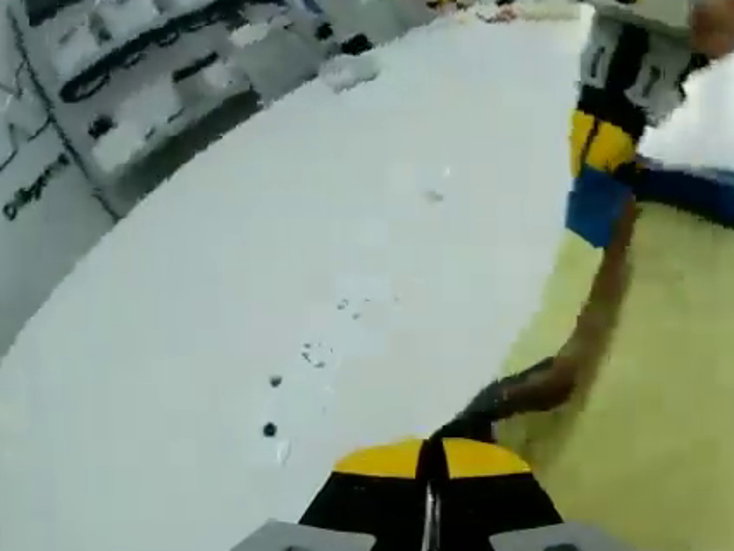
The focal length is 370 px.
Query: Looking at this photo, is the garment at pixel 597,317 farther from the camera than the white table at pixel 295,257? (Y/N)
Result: N.
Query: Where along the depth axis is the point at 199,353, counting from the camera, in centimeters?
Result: I'd estimate 26.1 centimeters.
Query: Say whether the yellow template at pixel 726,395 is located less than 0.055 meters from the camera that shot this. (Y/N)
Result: N.
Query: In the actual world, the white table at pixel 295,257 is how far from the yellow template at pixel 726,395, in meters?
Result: Roughly 0.323 meters.
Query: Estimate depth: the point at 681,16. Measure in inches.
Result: About 4.3 inches from the camera.
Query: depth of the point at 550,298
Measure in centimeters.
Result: The point at 550,298 sits about 19.7 centimeters away.
